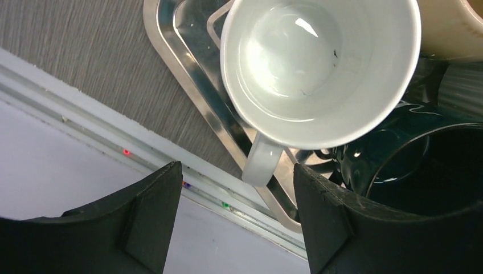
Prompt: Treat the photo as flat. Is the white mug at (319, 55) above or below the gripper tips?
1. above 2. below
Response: 1

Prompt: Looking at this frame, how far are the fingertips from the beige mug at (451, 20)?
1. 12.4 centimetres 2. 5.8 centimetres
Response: 1

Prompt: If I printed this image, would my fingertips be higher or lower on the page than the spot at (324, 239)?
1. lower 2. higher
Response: 2

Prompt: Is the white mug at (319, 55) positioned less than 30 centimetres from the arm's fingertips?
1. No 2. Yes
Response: 2

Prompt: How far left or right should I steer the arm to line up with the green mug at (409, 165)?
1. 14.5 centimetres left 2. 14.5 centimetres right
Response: 2

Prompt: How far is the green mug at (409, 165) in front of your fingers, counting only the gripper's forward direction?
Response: 3.3 centimetres.

